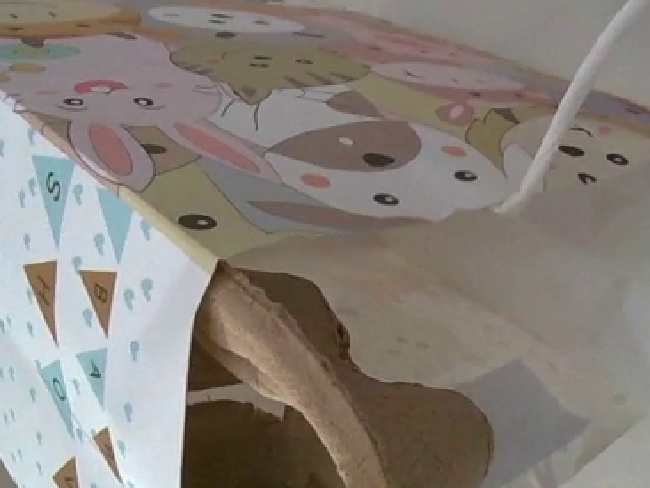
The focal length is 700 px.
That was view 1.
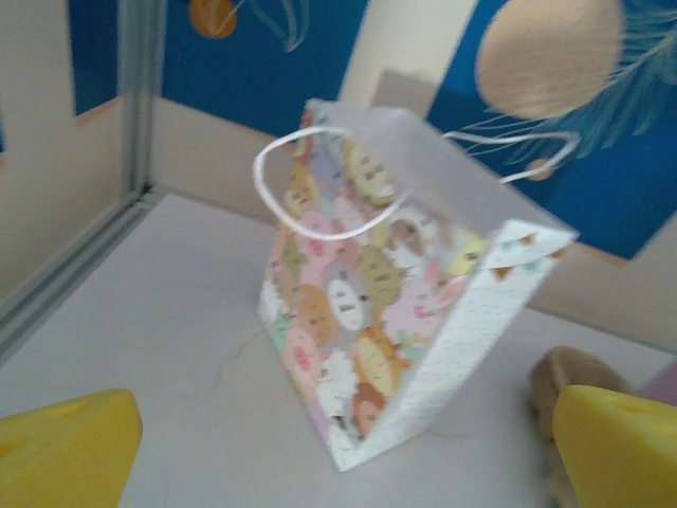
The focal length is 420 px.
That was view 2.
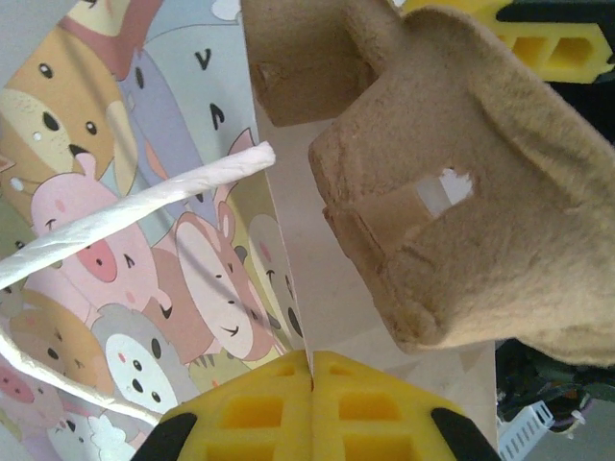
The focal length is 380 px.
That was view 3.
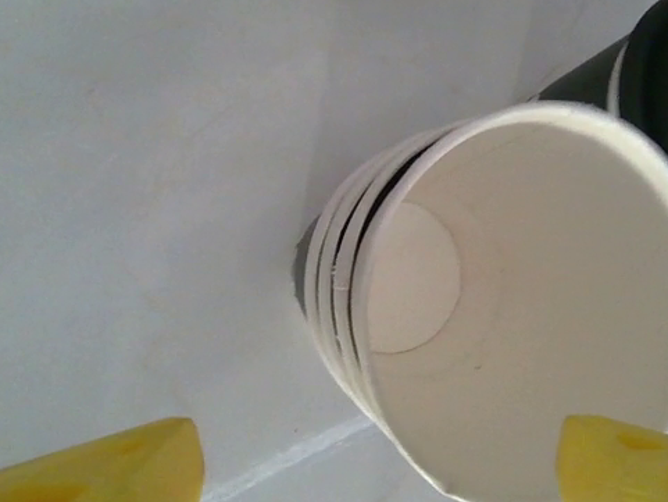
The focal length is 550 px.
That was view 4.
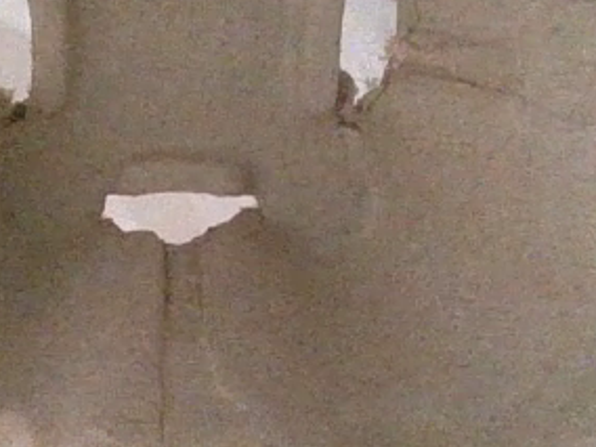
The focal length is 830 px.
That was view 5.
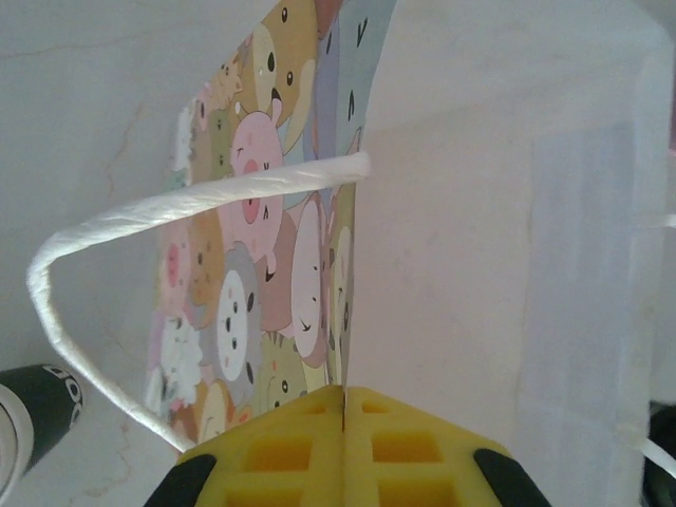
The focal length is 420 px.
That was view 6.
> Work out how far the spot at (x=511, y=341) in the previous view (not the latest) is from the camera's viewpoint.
~10.4 cm
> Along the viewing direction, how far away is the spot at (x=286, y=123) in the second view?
~60.8 cm
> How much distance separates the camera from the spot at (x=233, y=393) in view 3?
~7.0 cm
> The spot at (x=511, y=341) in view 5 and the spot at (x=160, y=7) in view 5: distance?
~6.1 cm
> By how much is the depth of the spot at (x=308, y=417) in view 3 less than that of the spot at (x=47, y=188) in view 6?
29.9 cm
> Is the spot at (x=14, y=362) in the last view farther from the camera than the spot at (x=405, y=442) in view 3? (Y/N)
Y
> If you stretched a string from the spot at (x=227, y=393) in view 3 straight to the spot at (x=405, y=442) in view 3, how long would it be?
~3.3 cm
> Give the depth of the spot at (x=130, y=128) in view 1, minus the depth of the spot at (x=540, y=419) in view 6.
-28.2 cm
